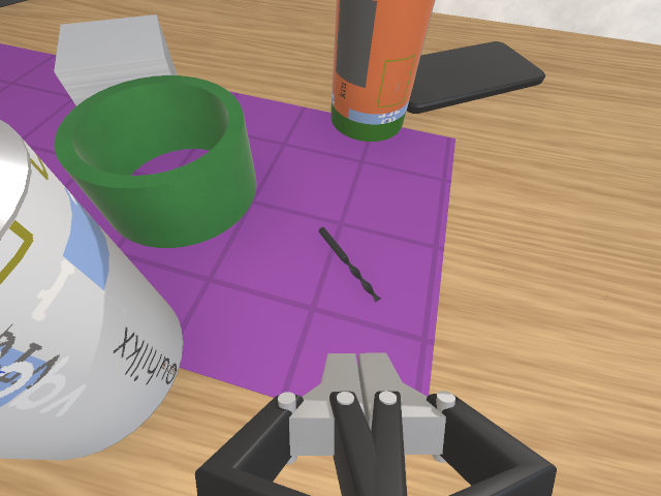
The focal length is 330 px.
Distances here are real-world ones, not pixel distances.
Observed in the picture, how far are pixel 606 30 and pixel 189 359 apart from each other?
71.3 centimetres

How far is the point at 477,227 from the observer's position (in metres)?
0.206

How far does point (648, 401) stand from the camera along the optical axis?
154 mm

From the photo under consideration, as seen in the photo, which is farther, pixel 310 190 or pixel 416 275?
pixel 310 190

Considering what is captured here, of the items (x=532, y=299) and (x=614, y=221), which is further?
(x=614, y=221)

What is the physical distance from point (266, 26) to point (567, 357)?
0.380 metres

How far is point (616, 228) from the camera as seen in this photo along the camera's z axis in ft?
0.691

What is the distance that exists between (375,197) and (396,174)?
2.8 centimetres

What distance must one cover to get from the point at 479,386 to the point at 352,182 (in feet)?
0.457

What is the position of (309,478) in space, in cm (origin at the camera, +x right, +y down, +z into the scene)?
(-0.8, 9.2, 13.2)

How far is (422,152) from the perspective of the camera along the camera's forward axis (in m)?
0.242

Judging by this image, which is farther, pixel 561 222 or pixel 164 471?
pixel 561 222

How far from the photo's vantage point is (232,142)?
0.548ft

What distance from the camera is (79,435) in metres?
0.108

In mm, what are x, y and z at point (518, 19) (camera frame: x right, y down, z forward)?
(295, -358, 518)

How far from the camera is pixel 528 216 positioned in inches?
8.40

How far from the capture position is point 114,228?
0.193 meters

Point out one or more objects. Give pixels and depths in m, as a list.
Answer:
- bottle (376, 64): 0.199 m
- phone (470, 75): 0.290 m
- block (109, 54): 0.191 m
- can (71, 322): 0.084 m
